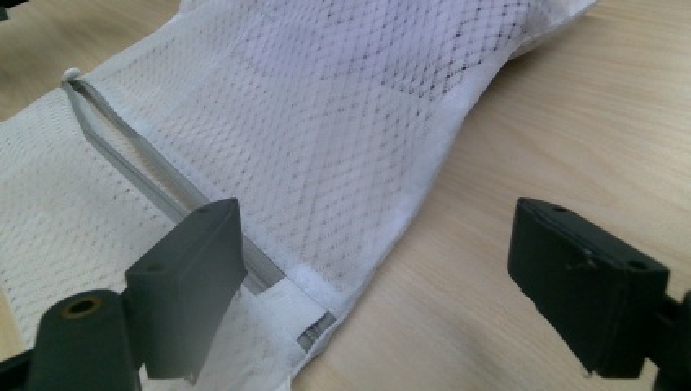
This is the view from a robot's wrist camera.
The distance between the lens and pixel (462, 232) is 16 cm.
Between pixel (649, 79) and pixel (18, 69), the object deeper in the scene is pixel (18, 69).
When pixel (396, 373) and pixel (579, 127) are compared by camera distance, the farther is pixel (579, 127).
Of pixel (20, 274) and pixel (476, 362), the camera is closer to pixel (476, 362).
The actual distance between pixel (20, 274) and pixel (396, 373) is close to 18 cm.
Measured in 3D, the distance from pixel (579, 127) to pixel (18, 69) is 44 cm.
